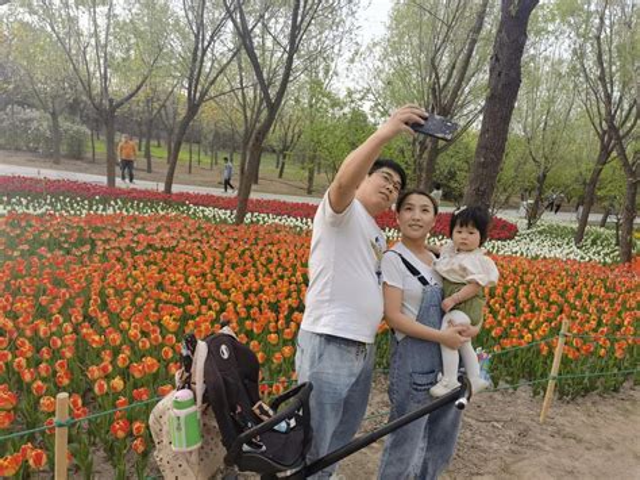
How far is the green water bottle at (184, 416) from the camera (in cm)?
175.1
